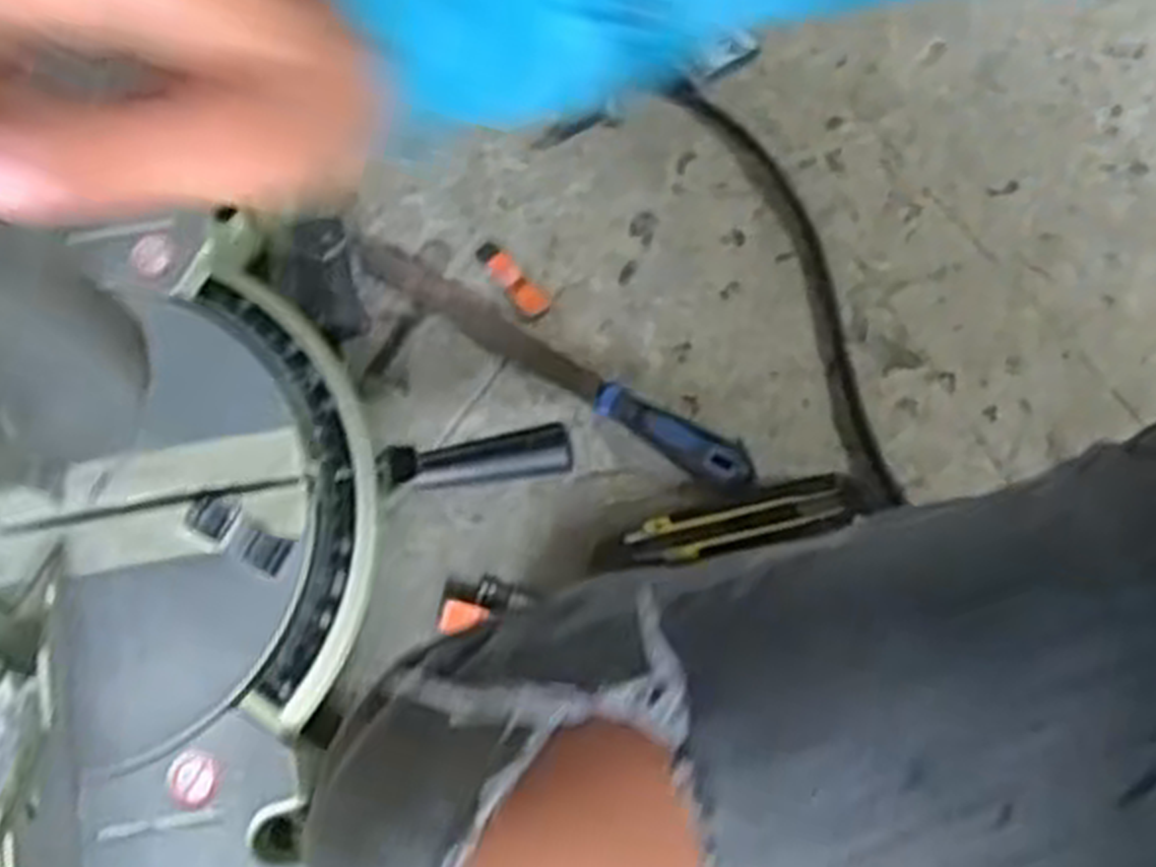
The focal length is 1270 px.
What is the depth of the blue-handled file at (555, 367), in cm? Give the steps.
Edge pixels: (357, 255), (754, 484)
True size parallel to the image plane ≈ 29.1 cm
Size in the image = √((754 - 357)² + (484 - 255)²) = 458 px
Distance from the camera = focal length × true size / size in the image = 1270 × 29.1 / 458 = 80.7 cm
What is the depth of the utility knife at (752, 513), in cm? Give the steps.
Edge pixels: (621, 554), (859, 493)
True size parallel to the image plane ≈ 14.9 cm
Size in the image = √((859 - 621)² + (554 - 493)²) = 246 px
Distance from the camera = focal length × true size / size in the image = 1270 × 14.9 / 246 = 76.9 cm
